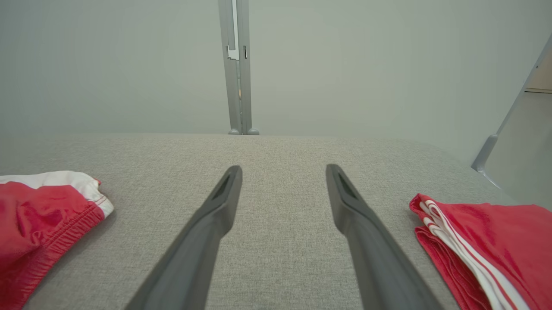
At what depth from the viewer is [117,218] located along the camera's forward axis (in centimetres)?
22.7

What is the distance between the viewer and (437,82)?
66.9 cm

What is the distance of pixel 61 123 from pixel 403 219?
1.006 m

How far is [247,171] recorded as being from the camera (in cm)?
30.7

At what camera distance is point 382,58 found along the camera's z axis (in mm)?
634

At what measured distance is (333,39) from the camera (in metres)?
0.608

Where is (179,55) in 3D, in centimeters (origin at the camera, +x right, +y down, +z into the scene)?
(-27.7, -28.6, 61.8)

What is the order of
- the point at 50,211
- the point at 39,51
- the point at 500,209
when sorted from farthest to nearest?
1. the point at 39,51
2. the point at 500,209
3. the point at 50,211

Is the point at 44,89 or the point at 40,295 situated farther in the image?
the point at 44,89

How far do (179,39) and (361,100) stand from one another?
58.0 cm

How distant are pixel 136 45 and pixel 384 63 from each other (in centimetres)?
72.8

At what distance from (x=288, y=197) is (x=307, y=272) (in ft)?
0.303

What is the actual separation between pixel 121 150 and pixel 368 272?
0.411 meters

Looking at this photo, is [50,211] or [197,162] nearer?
[50,211]

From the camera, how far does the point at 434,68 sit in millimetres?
648

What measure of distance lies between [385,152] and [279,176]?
0.212 metres

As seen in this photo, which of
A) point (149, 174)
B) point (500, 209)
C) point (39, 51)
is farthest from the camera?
point (39, 51)

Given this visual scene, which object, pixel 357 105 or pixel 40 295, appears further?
pixel 357 105

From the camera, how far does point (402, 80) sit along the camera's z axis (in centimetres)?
66.6

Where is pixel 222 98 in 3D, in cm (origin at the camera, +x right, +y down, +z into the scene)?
(-16.8, -17.7, 68.6)

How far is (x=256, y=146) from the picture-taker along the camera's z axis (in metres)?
0.382

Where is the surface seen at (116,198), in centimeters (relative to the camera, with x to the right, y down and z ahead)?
(-18.9, 5.4, 25.2)

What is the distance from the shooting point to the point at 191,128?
0.734 metres
